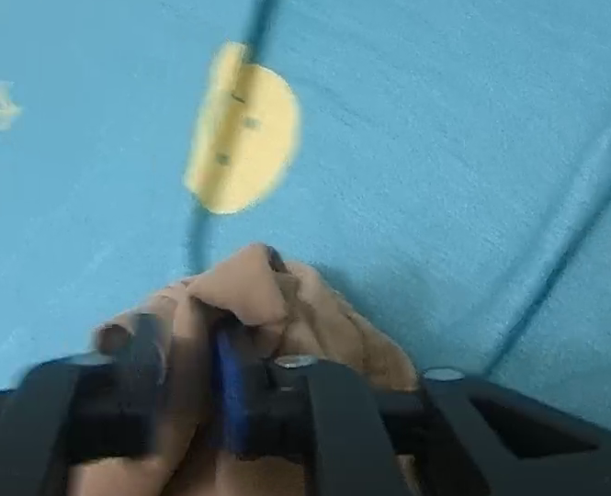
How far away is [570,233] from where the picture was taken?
0.200 meters

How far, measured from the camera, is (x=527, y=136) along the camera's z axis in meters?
0.226

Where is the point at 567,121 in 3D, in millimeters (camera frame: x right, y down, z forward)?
(91, -41, 221)

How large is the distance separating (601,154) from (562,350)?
6.1 cm

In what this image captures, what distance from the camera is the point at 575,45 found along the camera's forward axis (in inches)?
9.31

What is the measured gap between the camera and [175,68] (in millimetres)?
311

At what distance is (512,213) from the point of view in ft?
0.701

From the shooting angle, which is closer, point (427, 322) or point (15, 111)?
point (427, 322)

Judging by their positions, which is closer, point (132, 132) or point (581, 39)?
point (581, 39)

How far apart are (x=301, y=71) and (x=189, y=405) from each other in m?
0.182

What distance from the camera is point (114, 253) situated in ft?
0.924

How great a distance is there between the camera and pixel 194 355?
12.9 centimetres

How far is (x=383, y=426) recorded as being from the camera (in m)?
0.083

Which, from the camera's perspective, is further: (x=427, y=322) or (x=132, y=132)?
(x=132, y=132)

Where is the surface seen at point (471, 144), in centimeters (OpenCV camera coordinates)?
(5.9, -3.5, 23.4)

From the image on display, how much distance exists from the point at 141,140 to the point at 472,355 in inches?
7.20

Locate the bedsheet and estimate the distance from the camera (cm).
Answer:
(446, 40), 26.1 cm
